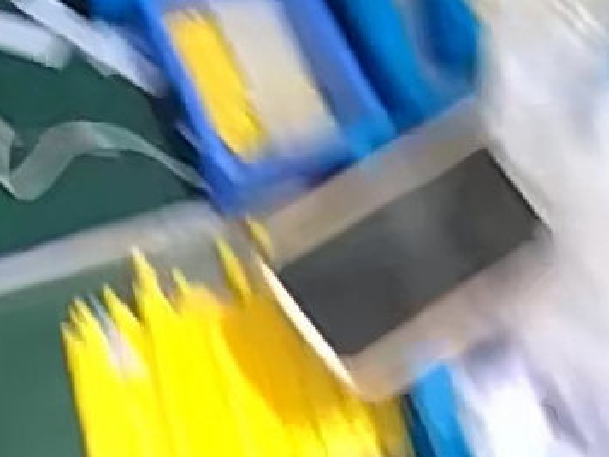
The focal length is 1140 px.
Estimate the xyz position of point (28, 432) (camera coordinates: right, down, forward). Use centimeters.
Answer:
(-16.5, 12.4, 68.7)

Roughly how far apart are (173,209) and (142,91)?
0.280 ft

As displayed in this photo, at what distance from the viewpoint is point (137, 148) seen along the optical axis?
0.673m

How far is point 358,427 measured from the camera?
0.611m

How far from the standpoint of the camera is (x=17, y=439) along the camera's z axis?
2.255ft

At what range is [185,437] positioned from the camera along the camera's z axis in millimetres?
615

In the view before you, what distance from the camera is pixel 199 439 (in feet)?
2.012

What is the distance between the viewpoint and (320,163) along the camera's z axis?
640 mm

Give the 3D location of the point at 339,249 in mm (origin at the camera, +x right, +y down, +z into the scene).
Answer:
(15, 9, 564)

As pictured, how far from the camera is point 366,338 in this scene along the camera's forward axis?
0.551 m

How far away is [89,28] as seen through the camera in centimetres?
71.5

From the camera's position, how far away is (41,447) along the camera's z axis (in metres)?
0.693

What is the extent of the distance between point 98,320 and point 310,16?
0.233 metres

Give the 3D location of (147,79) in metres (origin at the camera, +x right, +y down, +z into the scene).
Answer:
(-0.096, -0.092, 0.708)

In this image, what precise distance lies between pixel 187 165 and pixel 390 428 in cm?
18.1
